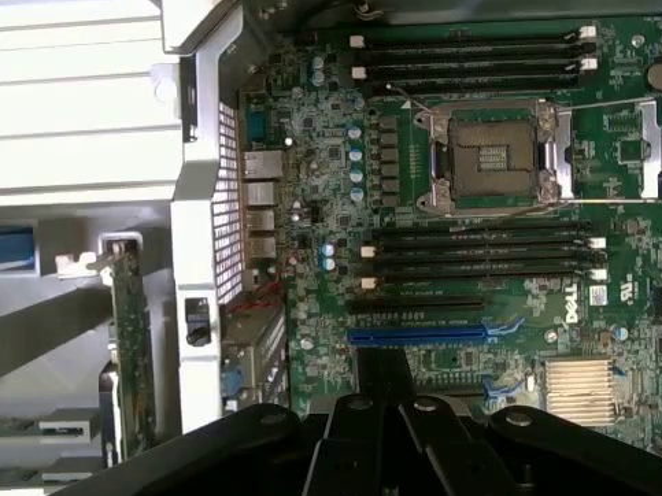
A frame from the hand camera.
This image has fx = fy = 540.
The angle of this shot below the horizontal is 82°.
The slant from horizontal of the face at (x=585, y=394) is 2°.
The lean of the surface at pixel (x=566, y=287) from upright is 85°.
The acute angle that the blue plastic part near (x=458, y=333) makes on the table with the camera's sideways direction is 4°.
